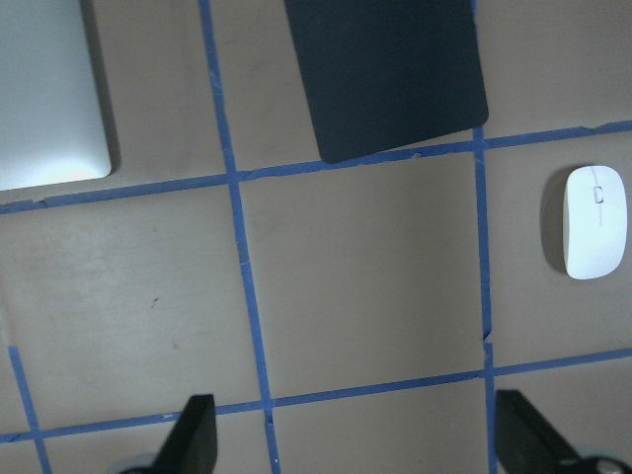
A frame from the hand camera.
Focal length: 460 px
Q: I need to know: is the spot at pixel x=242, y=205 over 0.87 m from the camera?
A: No.
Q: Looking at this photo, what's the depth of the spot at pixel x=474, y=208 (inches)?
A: 17.8
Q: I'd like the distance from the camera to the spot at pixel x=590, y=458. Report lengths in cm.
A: 10.6
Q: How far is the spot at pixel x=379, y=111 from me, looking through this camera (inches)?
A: 16.9
